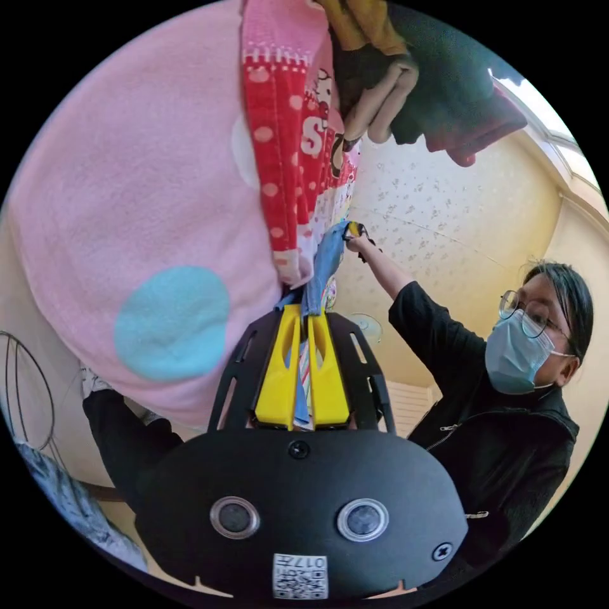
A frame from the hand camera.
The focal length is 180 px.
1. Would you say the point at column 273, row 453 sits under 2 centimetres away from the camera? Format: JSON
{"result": false}
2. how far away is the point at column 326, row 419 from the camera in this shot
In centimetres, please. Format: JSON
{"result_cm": 6.1}
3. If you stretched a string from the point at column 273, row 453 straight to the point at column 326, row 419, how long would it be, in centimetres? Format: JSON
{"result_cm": 2.5}
